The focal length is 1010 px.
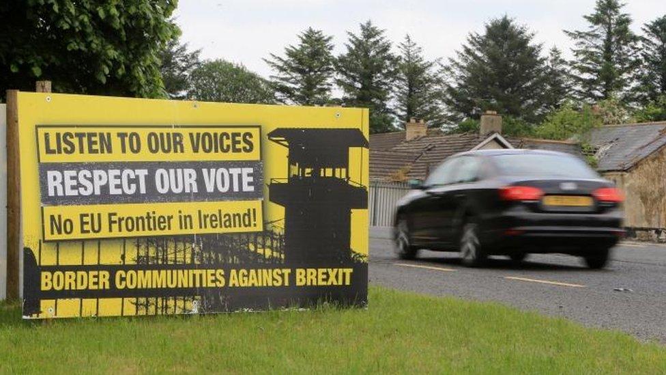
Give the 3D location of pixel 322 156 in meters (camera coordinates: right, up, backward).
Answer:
(-0.08, 0.23, -7.43)

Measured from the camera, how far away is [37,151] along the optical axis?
6766 mm

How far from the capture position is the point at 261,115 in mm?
7316

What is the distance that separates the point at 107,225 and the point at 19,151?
78 centimetres

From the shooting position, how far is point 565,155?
43.7 feet

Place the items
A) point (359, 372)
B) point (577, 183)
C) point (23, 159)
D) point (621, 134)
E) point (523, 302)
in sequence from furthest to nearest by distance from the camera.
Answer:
point (621, 134) → point (577, 183) → point (523, 302) → point (23, 159) → point (359, 372)

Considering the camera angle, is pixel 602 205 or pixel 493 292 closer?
pixel 493 292

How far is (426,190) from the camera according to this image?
569 inches

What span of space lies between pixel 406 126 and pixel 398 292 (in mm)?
59696

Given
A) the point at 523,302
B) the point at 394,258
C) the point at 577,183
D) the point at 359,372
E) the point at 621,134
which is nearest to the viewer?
the point at 359,372

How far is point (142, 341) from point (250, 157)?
5.85 feet

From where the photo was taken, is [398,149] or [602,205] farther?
[398,149]

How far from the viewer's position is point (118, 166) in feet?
22.8

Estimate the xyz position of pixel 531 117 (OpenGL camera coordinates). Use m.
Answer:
(15.57, 5.47, -79.12)

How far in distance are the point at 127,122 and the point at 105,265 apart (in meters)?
1.00

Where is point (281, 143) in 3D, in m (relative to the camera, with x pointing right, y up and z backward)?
(-0.37, 0.32, -7.32)

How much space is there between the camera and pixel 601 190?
12.5 meters

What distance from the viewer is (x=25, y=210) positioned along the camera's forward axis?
22.0ft

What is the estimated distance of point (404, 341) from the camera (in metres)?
6.17

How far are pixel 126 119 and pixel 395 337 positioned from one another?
2404mm

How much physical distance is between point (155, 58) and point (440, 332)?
9.40 meters

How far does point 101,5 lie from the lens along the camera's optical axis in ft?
45.9

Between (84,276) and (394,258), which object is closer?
(84,276)
